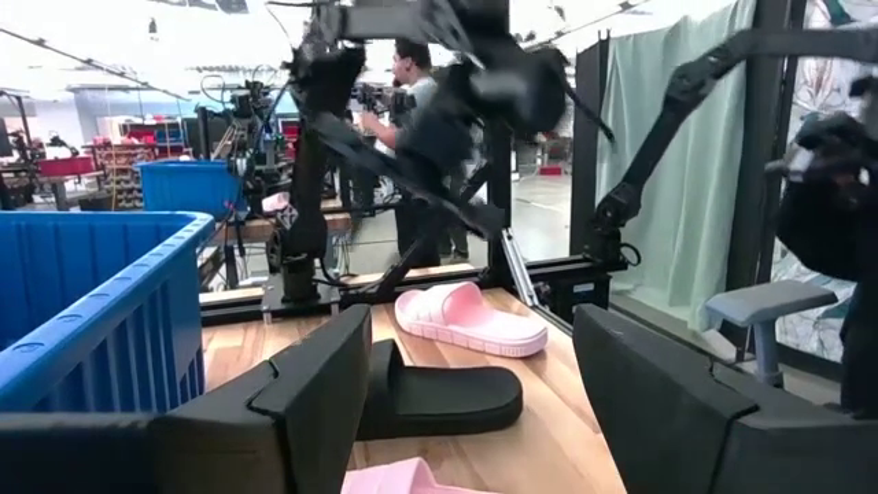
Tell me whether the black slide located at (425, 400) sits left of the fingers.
yep
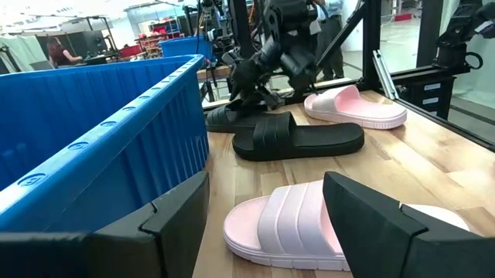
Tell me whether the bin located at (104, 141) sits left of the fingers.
yep
